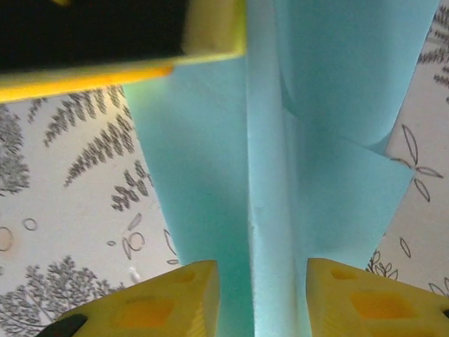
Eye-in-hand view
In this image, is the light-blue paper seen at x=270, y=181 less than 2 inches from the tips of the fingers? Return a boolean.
true

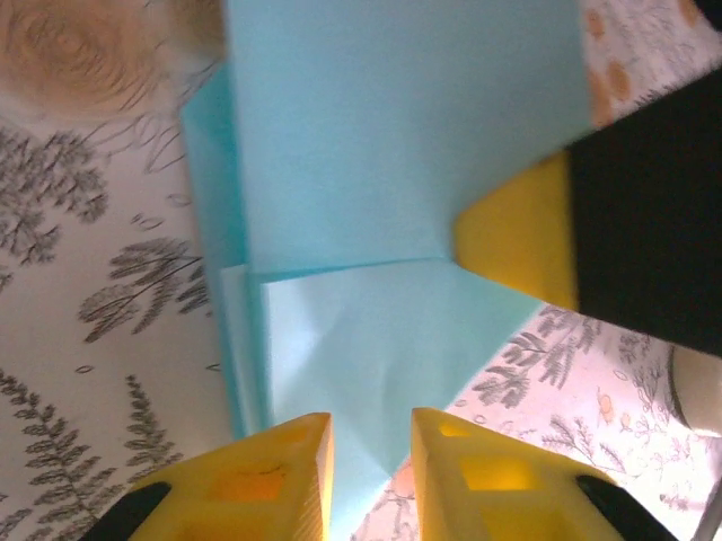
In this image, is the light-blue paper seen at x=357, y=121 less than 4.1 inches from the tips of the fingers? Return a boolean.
true

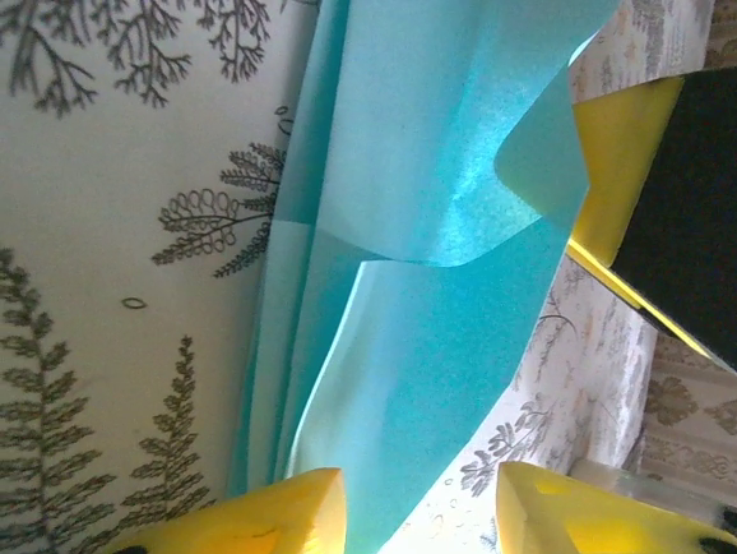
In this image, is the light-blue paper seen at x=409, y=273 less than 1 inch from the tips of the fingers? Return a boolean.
false

